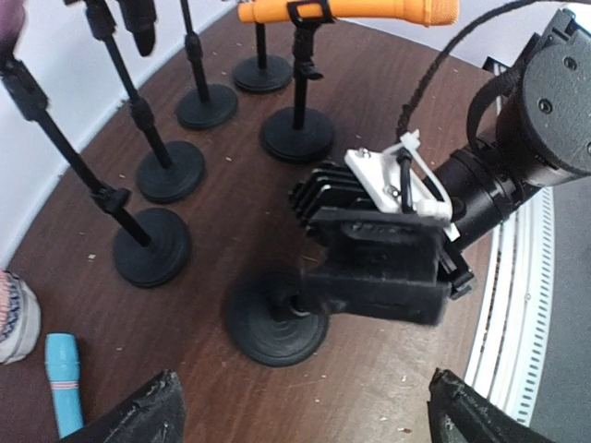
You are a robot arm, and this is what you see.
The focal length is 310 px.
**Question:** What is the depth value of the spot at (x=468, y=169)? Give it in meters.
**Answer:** 0.170 meters

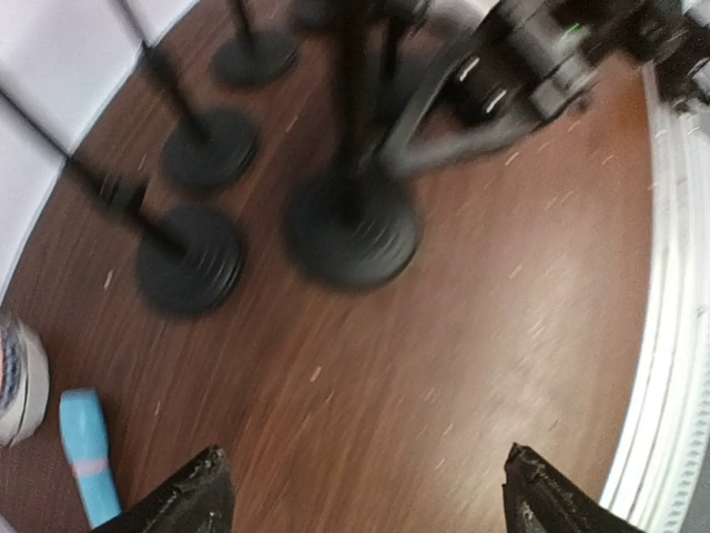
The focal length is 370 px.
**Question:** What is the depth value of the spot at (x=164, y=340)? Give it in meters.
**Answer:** 0.307 meters

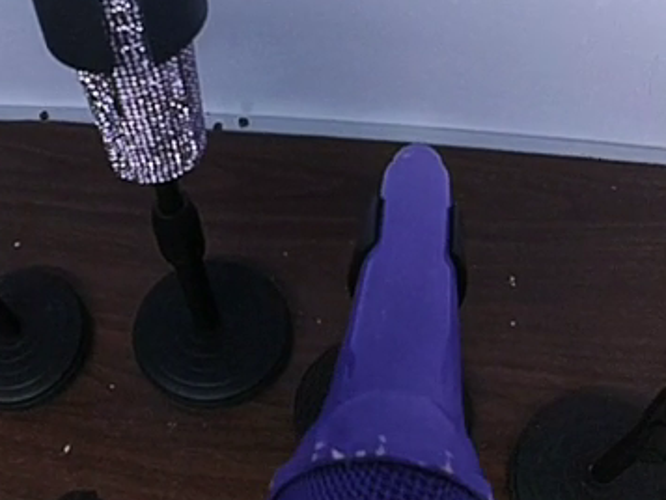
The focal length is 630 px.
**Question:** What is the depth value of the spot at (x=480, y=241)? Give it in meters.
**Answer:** 0.477 meters

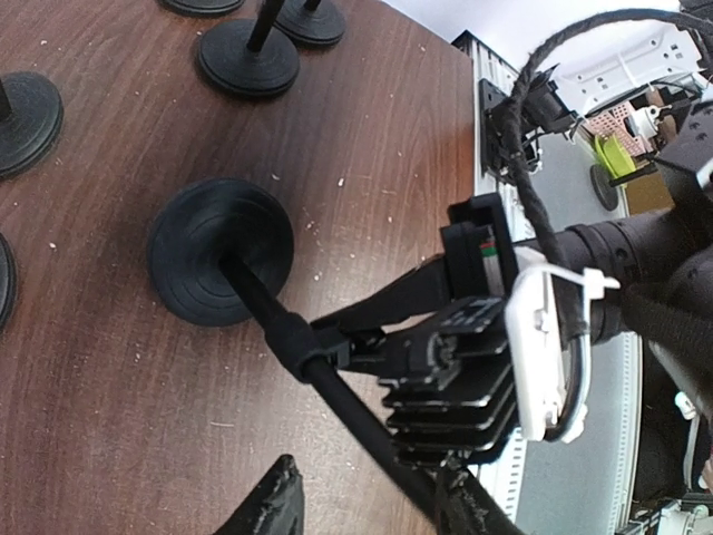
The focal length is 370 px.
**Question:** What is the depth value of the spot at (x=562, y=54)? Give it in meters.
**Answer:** 0.567 meters

